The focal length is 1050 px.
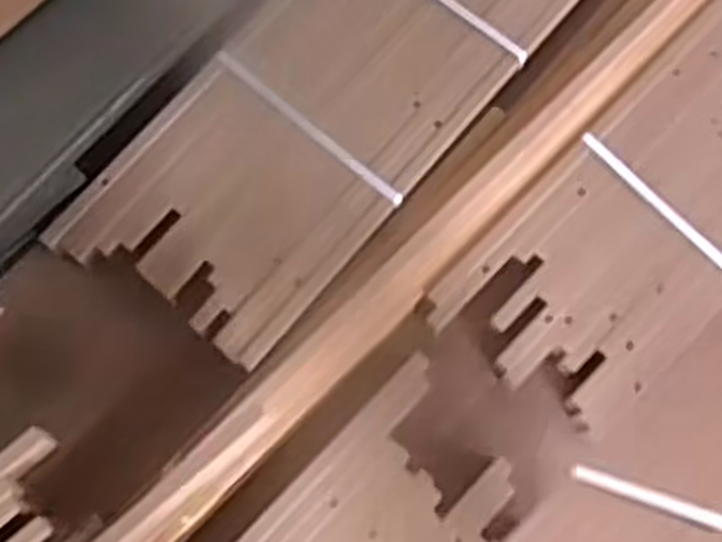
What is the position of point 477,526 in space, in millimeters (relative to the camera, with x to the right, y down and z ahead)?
(127, 274, 1140)

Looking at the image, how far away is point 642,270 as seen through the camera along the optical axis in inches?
48.49

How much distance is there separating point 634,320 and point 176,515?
55.9cm

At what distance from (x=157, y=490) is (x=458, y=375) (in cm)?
35.8

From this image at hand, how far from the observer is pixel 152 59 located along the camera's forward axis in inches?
48.26

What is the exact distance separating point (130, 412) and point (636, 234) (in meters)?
0.629

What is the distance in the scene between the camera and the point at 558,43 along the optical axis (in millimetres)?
1302

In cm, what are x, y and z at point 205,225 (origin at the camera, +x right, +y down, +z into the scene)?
(-18.0, -5.4, 122.4)

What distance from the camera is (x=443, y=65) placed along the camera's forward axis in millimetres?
1284

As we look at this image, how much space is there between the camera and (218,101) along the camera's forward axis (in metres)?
1.243

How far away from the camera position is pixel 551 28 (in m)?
1.304

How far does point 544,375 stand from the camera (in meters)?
1.215

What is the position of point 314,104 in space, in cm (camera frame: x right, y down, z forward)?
(-5.4, -20.1, 125.5)

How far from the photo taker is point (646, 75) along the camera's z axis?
1292 millimetres

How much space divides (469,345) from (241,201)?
0.314 meters

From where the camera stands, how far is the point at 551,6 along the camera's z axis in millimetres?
1310
